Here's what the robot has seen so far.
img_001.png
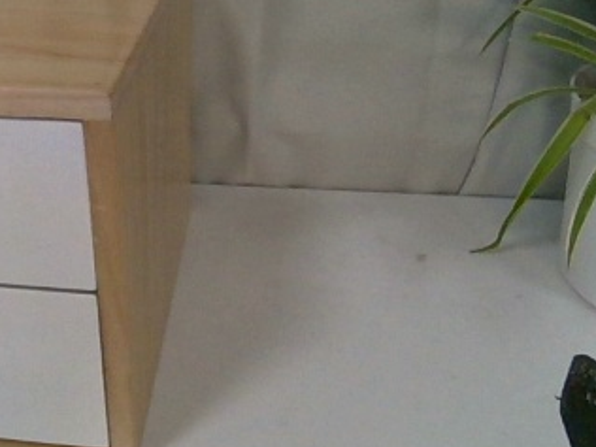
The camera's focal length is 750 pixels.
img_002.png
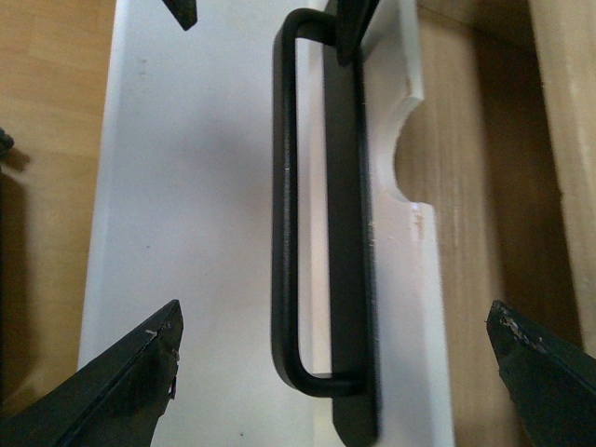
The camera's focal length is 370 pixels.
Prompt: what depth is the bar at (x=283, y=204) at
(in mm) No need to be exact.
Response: 141

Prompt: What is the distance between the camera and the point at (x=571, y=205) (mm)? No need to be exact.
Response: 151

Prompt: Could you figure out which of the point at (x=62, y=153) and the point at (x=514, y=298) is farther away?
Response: point at (x=62, y=153)

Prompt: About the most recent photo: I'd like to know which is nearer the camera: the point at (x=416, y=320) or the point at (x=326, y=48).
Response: point at (x=416, y=320)

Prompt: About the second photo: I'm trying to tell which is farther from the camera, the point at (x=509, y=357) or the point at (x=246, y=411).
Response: point at (x=246, y=411)

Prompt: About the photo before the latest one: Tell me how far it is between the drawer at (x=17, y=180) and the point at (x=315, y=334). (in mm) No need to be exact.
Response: 255

